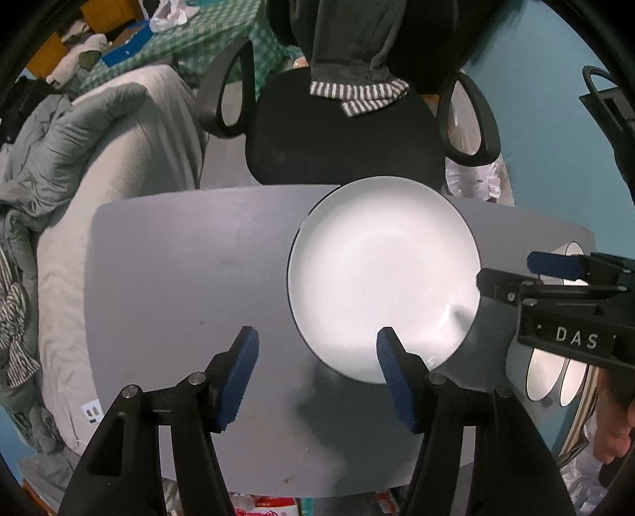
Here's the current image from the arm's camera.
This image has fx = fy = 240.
1. How far does the surface at (397, 382) lie from the point of view of this shot?
(a) 2.2 cm
(b) 8.2 cm
(c) 15.7 cm
(d) 4.3 cm
b
2. Could you work out the distance between the surface at (356, 270) and the surface at (417, 94)?
(a) 201.9 cm
(b) 108.9 cm
(c) 58.7 cm
c
3. Depth reading at the surface at (356, 270)?
(a) 13.8 cm
(b) 9.3 cm
(c) 20.7 cm
(d) 30.9 cm
c
4. Which one is less deep in the scene, the surface at (417, 94) or the surface at (322, 474)?
(a) the surface at (322, 474)
(b) the surface at (417, 94)
a
5. From this vantage point, how far off is the surface at (483, 96)?
(a) 32.7 cm
(b) 9.1 cm
(c) 4.8 cm
(d) 17.2 cm
a
